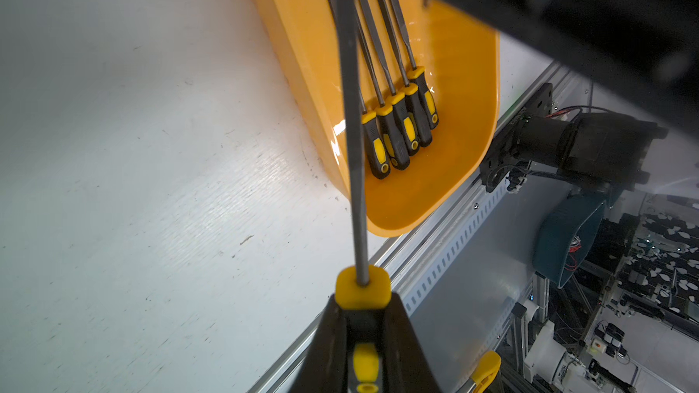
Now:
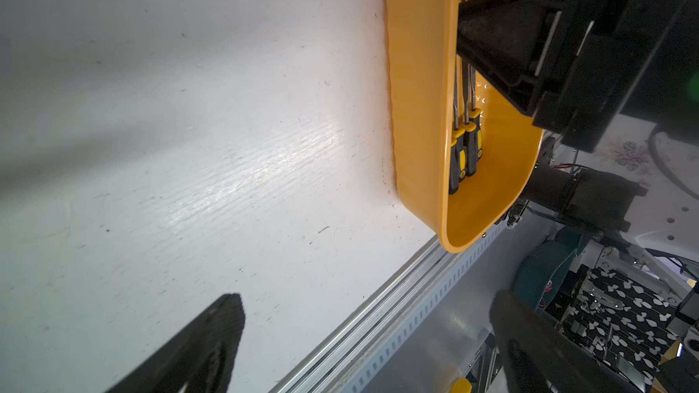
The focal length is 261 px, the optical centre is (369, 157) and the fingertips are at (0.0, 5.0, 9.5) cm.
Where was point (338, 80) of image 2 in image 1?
[206, 78]
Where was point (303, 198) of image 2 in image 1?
[205, 213]
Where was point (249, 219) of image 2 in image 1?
[137, 248]
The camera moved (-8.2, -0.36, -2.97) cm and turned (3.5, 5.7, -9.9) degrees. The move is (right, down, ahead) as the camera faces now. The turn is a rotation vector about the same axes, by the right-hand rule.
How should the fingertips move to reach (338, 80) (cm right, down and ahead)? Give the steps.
In image 1: (206, 78)
Lens distortion: small
Without the rotation = (206, 78) rotated by (-3.5, -5.7, 9.9) degrees = (187, 60)
Parallax in x = 187 − 338 = -151 px
Pixels from centre = 187 − 369 = -182 px
Depth = (focal length × move right − pixels from centre × move ahead) / parallax = (261 × (-8.2) − (-182) × (-2.97)) / (-151) = (-2140.2 − 540.54) / (-151) = -2680.74 / (-151) = 17.8 cm
Right of the camera ≈ -2.1 cm
Down from the camera ≈ -4.8 cm
Offset = (right, down, depth) − fingertips = (-2.1, -4.8, 17.8) − (0.0, 5.0, 9.5) = (-2.1, -9.8, 8.3) cm
Is that point where the fingertips would close? no
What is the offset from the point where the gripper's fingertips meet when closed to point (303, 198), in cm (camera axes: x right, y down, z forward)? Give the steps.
In image 1: (205, 213)
Lens distortion: small
Without the rotation = (205, 213) rotated by (-3.5, -5.7, 9.9) degrees = (154, 201)
Parallax in x = 154 − 303 = -149 px
Pixels from centre = 154 − 369 = -215 px
Depth = (focal length × move right − pixels from centre × move ahead) / parallax = (261 × (-8.2) − (-215) × (-2.97)) / (-149) = (-2140.2 − 638.55) / (-149) = -2778.75 / (-149) = 18.6 cm
Right of the camera = (x − centre x) × depth / focal length = (303 − 369) × 18.6 / 261 = -4.7 cm
Down from the camera = (y − centre y) × depth / focal length = (198 − 157) × 18.6 / 261 = 2.9 cm
Offset = (right, down, depth) − fingertips = (-4.7, 2.9, 18.6) − (0.0, 5.0, 9.5) = (-4.7, -2.1, 9.1) cm
Is that point where the fingertips would close? no
